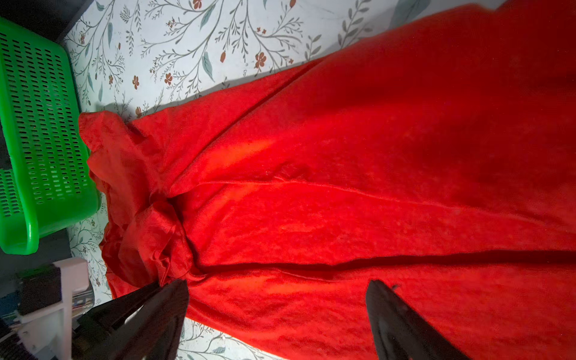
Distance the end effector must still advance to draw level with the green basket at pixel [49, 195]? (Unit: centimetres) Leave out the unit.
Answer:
21.0
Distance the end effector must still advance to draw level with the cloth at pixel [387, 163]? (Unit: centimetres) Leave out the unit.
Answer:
7.3
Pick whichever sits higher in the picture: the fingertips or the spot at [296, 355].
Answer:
the fingertips
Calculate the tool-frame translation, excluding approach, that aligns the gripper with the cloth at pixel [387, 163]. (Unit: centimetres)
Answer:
right: 8.1 and up: 2.9
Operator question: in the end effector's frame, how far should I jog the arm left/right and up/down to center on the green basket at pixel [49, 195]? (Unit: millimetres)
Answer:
left: 355 and down: 80
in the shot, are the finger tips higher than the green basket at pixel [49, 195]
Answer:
no
